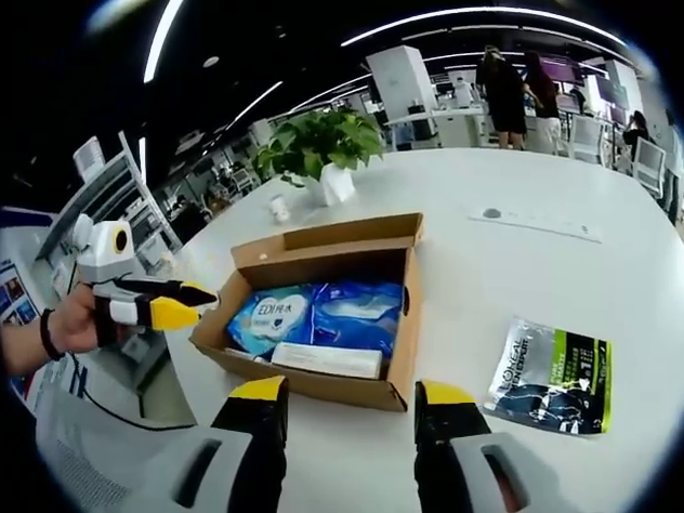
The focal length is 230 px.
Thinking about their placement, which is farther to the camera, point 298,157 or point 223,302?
point 298,157

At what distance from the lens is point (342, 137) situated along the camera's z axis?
1.891ft

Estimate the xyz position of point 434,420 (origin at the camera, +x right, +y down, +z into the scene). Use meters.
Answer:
(0.033, 0.058, 0.061)

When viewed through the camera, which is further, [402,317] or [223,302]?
[223,302]

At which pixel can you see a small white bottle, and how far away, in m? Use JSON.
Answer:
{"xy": [278, 208], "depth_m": 0.718}

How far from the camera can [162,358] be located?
1.594 meters

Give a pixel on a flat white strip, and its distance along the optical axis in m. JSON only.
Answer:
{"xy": [530, 223], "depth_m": 0.317}

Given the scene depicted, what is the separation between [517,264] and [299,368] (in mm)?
323

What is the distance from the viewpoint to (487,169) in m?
0.562

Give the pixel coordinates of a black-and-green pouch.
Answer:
[552, 375]

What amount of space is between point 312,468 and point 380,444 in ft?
0.253

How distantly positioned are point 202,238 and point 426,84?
554.6 centimetres

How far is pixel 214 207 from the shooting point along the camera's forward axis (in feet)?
15.370

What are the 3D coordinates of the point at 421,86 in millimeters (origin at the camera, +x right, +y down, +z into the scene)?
(1708, -3871, 3848)

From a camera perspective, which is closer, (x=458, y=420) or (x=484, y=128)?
(x=458, y=420)

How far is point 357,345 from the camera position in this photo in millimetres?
211

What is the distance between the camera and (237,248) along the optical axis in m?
0.375

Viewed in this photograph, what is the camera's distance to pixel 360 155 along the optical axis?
0.629 meters

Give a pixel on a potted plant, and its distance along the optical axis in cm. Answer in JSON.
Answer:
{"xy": [319, 147], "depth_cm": 56.0}

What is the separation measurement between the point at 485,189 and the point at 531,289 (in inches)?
13.13

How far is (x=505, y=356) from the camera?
175mm

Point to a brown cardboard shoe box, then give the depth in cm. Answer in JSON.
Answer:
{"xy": [319, 382], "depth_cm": 17.4}
